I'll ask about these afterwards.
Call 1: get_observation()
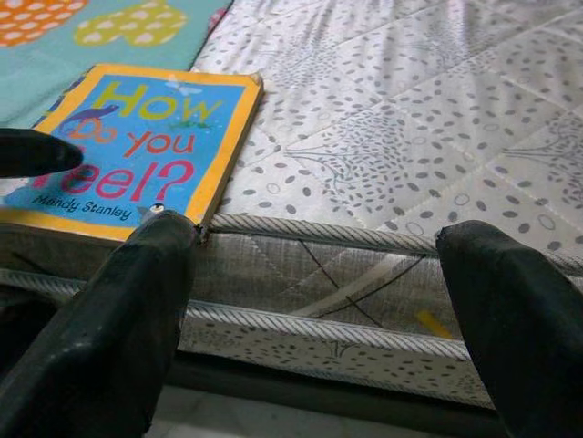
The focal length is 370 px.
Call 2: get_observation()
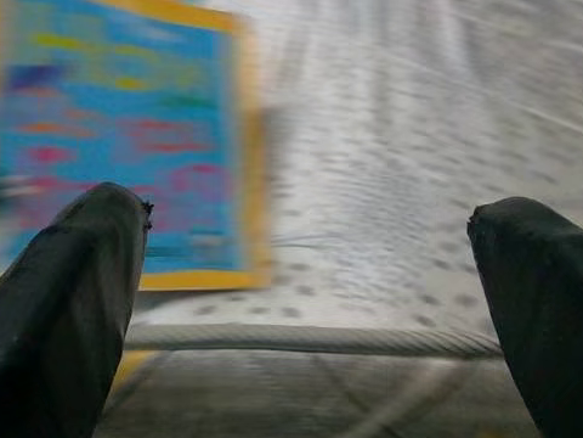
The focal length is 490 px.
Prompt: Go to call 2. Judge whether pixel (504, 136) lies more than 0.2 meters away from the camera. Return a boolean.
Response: True

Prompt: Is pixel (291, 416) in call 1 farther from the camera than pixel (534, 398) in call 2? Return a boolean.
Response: True

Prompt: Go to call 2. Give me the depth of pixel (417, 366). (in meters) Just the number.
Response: 0.227

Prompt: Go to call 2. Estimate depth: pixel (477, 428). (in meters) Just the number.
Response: 0.231

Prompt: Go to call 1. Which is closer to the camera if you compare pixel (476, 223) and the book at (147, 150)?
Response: pixel (476, 223)

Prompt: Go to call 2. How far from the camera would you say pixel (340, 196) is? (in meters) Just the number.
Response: 0.299

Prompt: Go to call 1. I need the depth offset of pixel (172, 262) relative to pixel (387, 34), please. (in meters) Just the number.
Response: -0.294

